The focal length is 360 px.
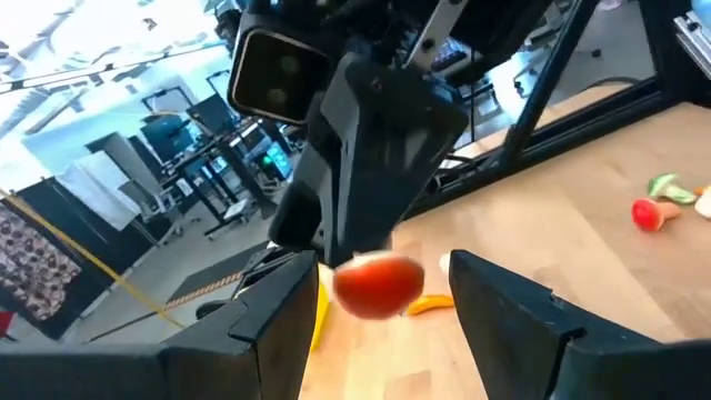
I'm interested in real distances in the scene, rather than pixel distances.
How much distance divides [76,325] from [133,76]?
127.37 inches

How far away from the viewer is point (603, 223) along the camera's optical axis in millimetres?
363

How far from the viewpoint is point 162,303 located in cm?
344.0

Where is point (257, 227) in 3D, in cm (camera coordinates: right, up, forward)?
(-109.2, -25.5, 389.0)

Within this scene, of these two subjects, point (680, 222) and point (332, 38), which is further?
point (680, 222)

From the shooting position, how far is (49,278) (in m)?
4.109

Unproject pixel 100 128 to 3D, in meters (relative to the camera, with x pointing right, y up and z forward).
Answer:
(-3.464, 1.011, 4.789)

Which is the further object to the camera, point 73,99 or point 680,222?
point 73,99

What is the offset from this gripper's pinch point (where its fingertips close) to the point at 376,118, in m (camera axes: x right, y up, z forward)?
(-0.003, 0.054, 0.037)

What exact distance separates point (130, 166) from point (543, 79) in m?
5.690

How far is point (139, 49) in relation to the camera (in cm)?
475.7

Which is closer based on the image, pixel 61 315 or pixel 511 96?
pixel 511 96

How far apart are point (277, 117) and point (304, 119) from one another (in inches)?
0.60

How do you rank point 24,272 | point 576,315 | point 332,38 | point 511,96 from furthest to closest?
point 24,272 > point 511,96 > point 332,38 > point 576,315

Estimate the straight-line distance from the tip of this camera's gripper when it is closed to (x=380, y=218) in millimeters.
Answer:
20

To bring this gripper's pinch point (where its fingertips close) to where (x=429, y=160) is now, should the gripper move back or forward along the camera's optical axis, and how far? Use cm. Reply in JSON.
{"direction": "forward", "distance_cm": 3.6}

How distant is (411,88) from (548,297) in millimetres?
98

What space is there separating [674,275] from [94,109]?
5.980 m

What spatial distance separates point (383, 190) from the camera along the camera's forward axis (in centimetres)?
13.1

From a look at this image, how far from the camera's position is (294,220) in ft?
0.716

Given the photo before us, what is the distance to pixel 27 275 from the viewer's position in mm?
3946

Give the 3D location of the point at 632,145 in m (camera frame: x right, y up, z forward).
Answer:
(0.339, 0.072, 0.440)

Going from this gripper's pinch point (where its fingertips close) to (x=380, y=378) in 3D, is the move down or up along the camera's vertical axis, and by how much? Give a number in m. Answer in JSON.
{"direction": "down", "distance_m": 0.152}

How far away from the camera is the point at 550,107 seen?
0.615m

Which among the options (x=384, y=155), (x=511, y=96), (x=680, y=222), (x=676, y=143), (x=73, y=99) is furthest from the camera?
(x=73, y=99)

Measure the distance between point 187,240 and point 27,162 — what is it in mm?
2032

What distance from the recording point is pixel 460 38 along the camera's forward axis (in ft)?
0.505
